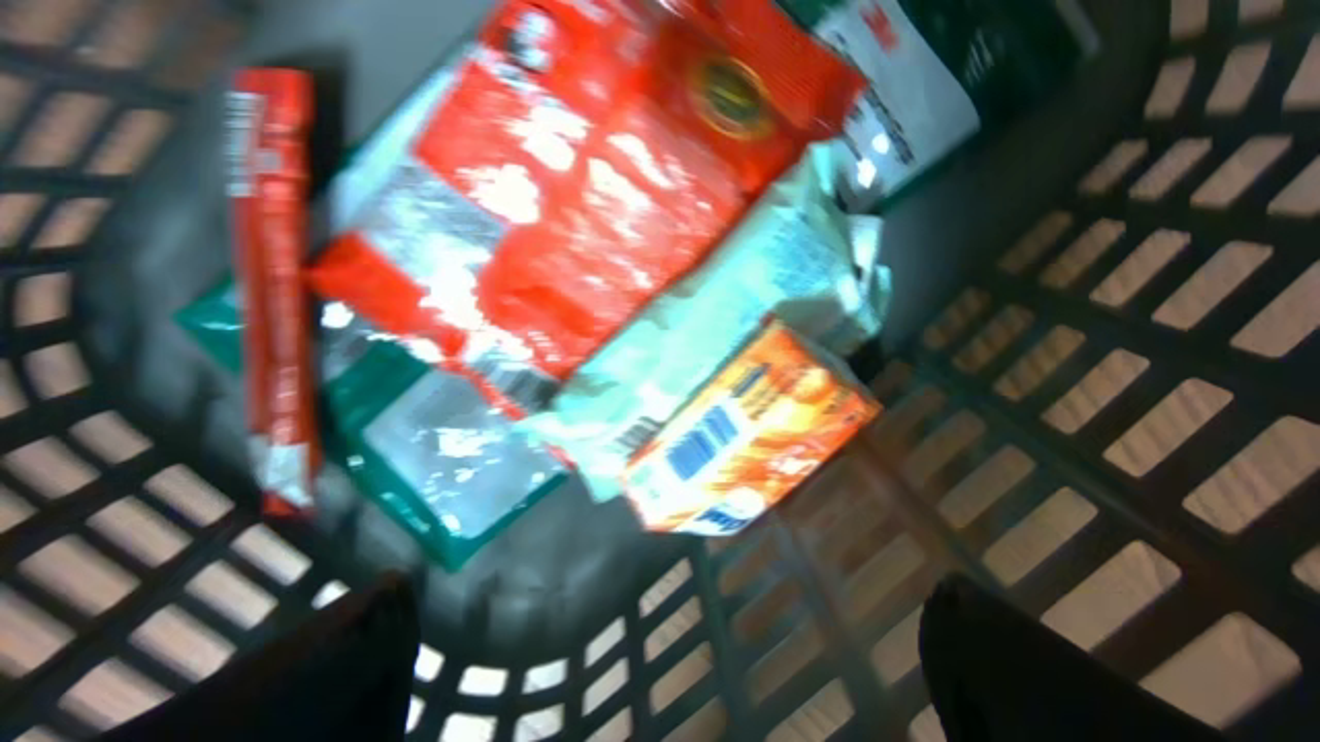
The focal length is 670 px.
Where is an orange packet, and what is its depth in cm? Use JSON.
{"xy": [780, 409], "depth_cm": 20.6}
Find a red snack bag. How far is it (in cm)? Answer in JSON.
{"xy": [269, 122], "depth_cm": 21.2}
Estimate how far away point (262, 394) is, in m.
0.235
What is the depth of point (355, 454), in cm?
25.7
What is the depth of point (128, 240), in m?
0.233
